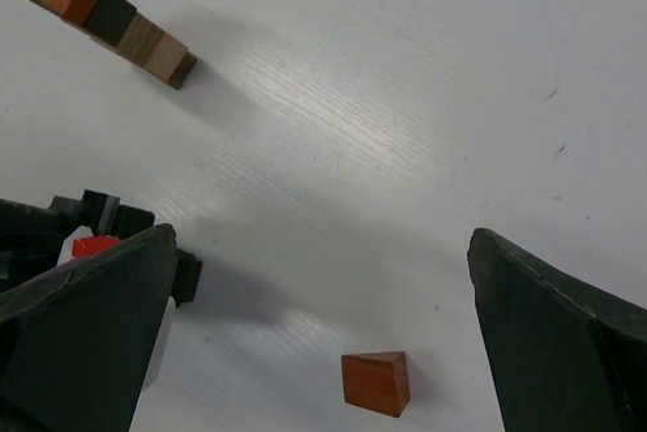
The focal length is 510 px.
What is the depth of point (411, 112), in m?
0.34
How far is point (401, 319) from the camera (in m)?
0.32
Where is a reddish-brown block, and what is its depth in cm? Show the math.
Pixel: (376, 385)
Opposite edges: (374, 354), (378, 411)
Apparent span = sqrt((378 - 374)^2 + (411 - 354)^2) = 57 px
True span: about 3.2 cm
Depth = focal length * true span / apparent span = 510 * 3.2 / 57 = 28.6 cm
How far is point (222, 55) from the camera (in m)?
0.40
